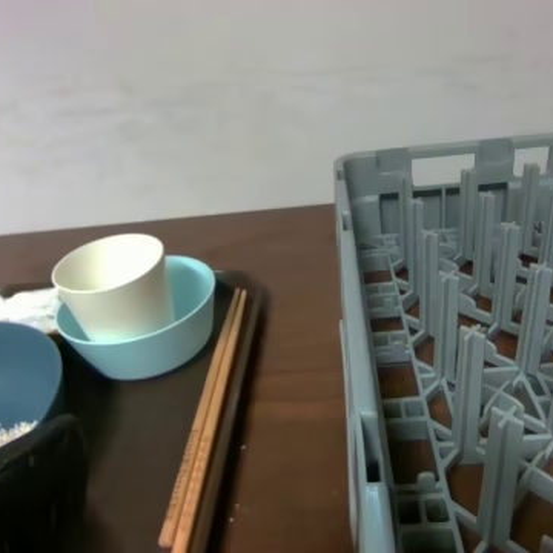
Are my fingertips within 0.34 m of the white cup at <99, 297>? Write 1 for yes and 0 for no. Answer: 1
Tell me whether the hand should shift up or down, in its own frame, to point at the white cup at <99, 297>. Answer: down
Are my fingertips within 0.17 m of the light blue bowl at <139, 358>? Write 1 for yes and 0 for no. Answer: 0
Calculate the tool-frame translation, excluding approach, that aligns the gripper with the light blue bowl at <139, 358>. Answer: left 0.130 m, down 0.125 m
